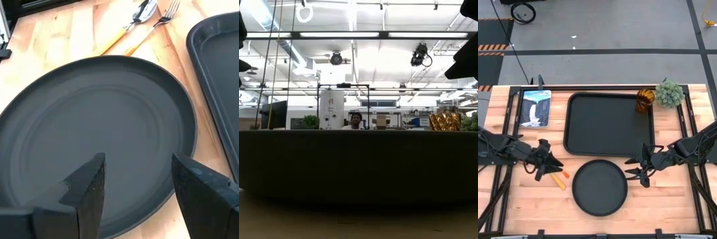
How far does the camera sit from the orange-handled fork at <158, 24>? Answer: 16.1 in
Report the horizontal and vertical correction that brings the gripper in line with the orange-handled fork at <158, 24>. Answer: right by 2.3 in; up by 3.3 in
